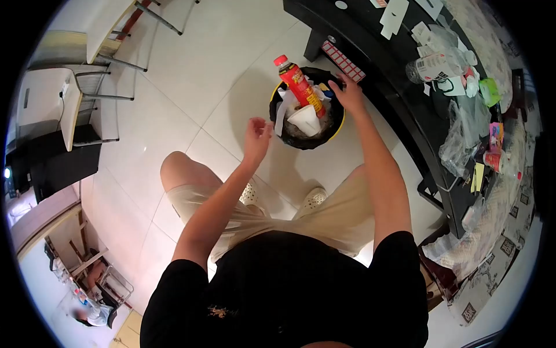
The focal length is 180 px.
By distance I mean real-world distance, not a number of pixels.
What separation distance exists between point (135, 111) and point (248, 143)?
94.8 centimetres

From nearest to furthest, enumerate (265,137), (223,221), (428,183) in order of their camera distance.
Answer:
(223,221) → (265,137) → (428,183)

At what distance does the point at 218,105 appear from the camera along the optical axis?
778mm

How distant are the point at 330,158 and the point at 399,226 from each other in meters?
0.522

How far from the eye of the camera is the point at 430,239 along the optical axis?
2.687 ft

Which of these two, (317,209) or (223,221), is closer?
(223,221)

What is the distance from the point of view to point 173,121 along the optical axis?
2.655 feet

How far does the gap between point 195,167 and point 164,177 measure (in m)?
0.104

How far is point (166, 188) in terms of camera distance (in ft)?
1.524

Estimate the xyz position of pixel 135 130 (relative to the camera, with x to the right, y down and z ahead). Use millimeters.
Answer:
(-891, -309, 836)

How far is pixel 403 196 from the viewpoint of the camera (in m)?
0.310

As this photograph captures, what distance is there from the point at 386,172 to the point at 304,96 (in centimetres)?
31.3

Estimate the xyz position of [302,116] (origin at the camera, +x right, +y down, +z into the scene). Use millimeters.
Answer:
(82, -189, 504)

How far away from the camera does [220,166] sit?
0.844m

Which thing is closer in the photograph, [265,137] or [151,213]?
[265,137]

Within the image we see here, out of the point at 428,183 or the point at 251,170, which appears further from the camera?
the point at 428,183

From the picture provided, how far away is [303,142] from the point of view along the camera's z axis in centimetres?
54.8

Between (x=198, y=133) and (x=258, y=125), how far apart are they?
0.469m

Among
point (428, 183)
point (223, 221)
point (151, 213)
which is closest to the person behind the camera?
point (223, 221)

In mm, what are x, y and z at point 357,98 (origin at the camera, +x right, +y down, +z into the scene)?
(221, -215, 403)

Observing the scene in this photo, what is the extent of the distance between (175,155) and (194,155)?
0.390 meters

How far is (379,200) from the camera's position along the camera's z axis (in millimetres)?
338

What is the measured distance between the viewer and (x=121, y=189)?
40.53 inches
